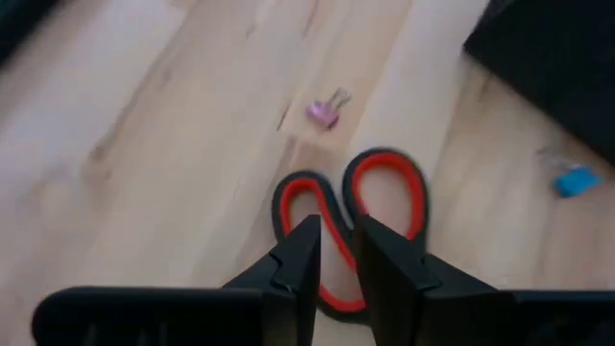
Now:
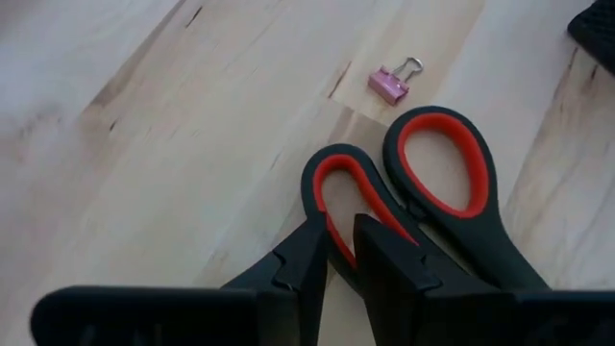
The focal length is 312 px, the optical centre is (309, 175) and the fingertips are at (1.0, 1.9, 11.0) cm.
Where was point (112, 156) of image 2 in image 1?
[110, 199]
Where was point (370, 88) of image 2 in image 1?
[309, 118]
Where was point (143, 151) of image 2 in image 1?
[134, 192]
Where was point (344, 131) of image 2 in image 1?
[291, 155]
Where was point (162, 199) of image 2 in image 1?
[152, 230]
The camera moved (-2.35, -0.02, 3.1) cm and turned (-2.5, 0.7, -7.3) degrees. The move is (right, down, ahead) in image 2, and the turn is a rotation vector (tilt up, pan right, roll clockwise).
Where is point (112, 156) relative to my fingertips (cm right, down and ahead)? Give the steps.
Match in image 1: (110, 199)
Lens distortion: small
With the camera's turn undone = (110, 199) rotated by (2.5, -0.7, 7.3) degrees = (104, 160)
Disparity in x = 104 - 112 = -8 px, too small to triangulate
Depth by eye ≈ 12.8 cm
Right of the camera = (x - centre x) * depth / focal length = (112 - 309) * 12.8 / 312 = -8.1 cm
Down from the camera = (y - centre y) * depth / focal length = (156 - 175) * 12.8 / 312 = -0.8 cm
Offset = (right, down, depth) - fingertips = (-8.1, -0.8, 12.8) - (1.0, 1.9, 11.0) = (-9.1, -2.7, 1.8) cm
Would closing now pinch that exact spot? no
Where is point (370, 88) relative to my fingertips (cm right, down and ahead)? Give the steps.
Match in image 1: (309, 118)
Lens distortion: small
With the camera's turn undone = (309, 118) rotated by (2.5, -0.7, 7.3) degrees = (313, 104)
Disparity in x = 313 - 370 = -57 px
Pixels from centre = 313 - 309 = 4 px
Depth = (focal length * move right - pixels from centre * move ahead) / disparity = (312 * (-2.35) - 4 * 3.1) / (-57) = (-733.2 - 12.4) / (-57) = -745.6 / (-57) = 13.1 cm
Right of the camera = (x - centre x) * depth / focal length = (370 - 309) * 13.1 / 312 = 2.6 cm
Down from the camera = (y - centre y) * depth / focal length = (88 - 175) * 13.1 / 312 = -3.7 cm
Offset = (right, down, depth) - fingertips = (2.6, -3.7, 13.1) - (1.0, 1.9, 11.0) = (1.6, -5.6, 2.1) cm
Would closing now pinch that exact spot? no
